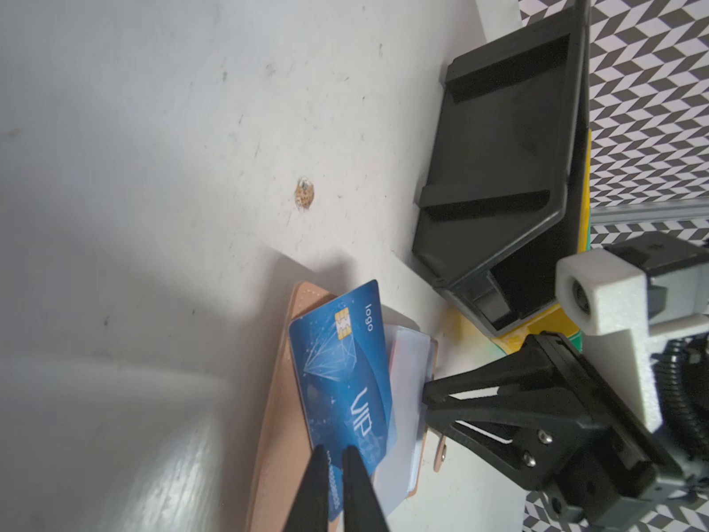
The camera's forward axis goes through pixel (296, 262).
How is the blue VIP card positioned relative to the camera? Give its x, y, z in centimetres, where the axes are x right, y up, z forward.
=> 0.8, -2.2, 12.5
